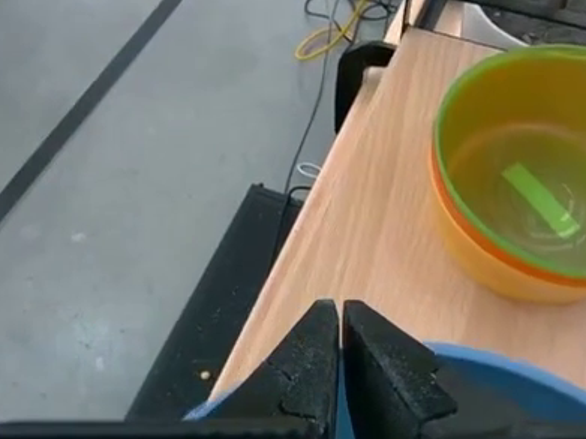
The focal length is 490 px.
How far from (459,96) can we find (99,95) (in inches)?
64.95

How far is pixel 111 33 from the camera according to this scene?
5.902 ft

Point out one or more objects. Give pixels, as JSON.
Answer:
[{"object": "blue bowl", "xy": [516, 396]}]

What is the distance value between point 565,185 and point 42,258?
141.2cm

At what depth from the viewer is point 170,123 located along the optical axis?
1.580 metres

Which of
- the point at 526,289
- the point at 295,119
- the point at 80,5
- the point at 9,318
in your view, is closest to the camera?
the point at 526,289

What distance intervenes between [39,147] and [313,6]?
107.3cm

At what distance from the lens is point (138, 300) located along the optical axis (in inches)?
50.71

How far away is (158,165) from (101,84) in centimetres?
42.5

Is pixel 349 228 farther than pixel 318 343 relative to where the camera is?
Yes

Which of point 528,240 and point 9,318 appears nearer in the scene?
point 528,240

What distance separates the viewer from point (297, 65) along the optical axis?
65.91 inches

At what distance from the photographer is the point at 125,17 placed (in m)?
1.841

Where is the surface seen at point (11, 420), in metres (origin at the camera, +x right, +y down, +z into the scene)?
(-0.684, 0.488, 1.154)

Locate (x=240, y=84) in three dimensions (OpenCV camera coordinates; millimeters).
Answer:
(-176, -451, 1644)

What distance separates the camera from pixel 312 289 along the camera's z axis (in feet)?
0.796

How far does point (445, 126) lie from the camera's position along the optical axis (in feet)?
0.731

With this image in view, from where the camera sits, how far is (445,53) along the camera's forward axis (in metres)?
0.312
